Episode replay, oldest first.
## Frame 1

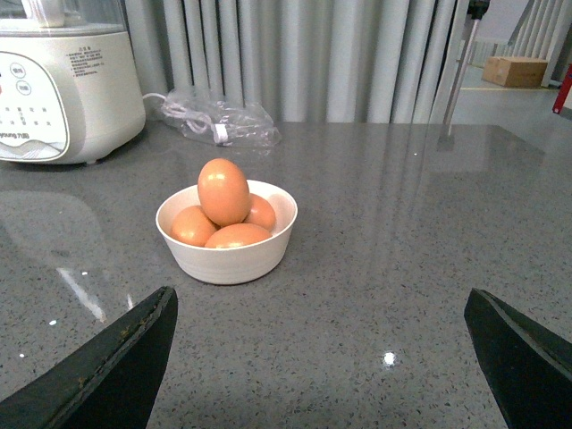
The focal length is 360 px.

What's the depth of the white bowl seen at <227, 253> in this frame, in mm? 261 millimeters
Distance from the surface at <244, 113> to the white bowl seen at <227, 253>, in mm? 386 millimeters
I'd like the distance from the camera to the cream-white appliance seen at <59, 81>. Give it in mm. 423 millimeters
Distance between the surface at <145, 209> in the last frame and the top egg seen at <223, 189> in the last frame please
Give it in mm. 160 millimeters
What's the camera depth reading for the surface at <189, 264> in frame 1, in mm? 281 millimeters
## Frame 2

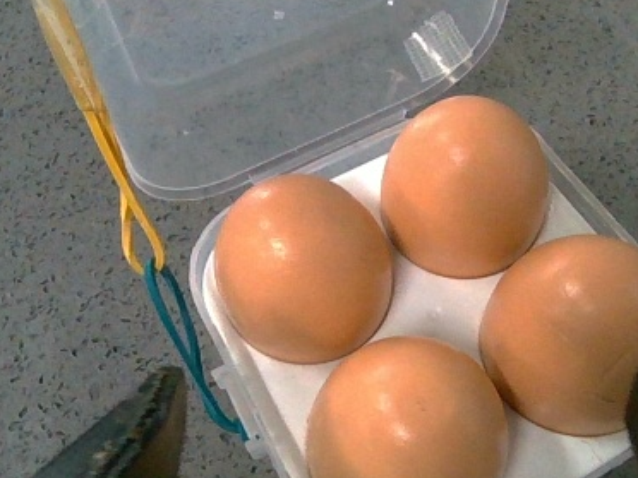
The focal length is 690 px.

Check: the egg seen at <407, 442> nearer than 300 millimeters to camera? Yes
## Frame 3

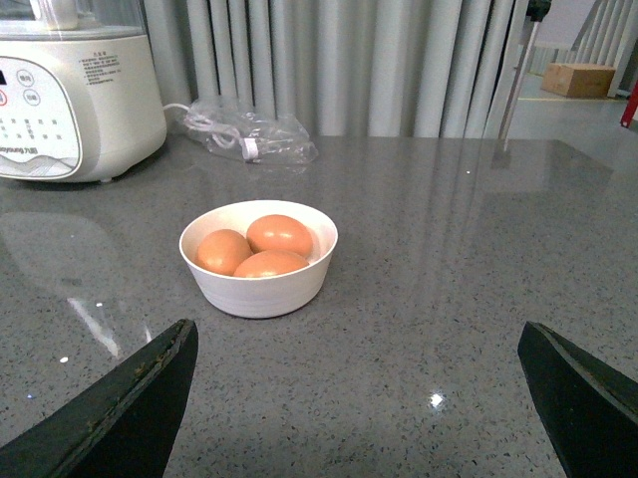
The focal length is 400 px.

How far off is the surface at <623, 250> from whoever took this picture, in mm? 381 millimeters
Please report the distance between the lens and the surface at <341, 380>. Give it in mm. 244 millimeters
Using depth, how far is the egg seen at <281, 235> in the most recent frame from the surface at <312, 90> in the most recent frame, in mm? 459 millimeters
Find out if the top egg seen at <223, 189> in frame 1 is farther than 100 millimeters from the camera Yes
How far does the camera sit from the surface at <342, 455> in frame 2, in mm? 132 millimeters
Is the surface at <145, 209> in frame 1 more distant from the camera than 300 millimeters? Yes
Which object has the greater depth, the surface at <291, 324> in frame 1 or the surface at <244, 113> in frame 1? The surface at <244, 113> in frame 1
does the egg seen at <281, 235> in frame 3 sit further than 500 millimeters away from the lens No
